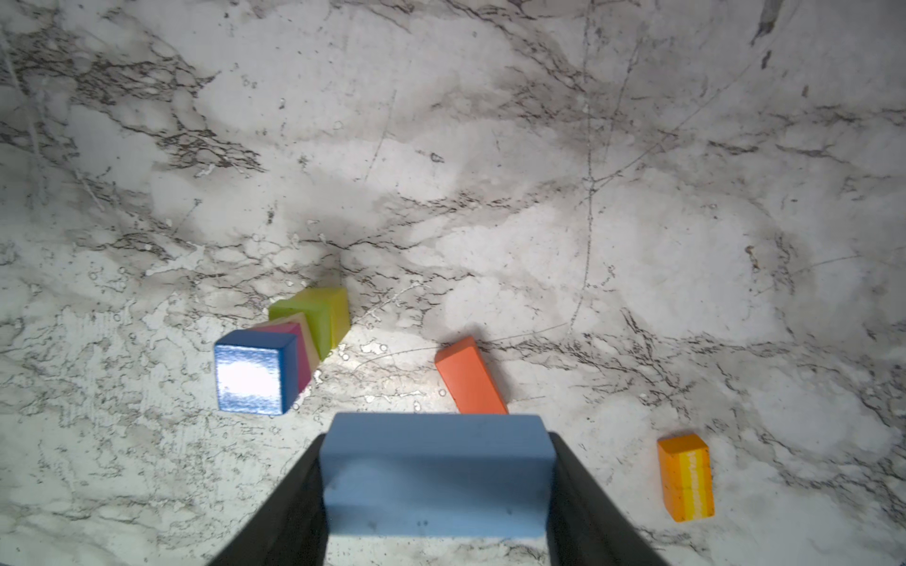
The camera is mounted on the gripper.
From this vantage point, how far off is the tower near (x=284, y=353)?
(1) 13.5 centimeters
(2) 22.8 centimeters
1
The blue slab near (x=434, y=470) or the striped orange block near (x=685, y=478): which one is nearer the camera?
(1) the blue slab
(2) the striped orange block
1
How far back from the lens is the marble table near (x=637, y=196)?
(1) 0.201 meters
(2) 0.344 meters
1
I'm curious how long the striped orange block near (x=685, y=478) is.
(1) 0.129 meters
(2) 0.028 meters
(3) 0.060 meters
3
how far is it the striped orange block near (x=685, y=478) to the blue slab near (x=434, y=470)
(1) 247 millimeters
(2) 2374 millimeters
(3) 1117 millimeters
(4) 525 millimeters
1
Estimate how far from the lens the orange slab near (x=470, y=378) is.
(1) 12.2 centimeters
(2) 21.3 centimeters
2
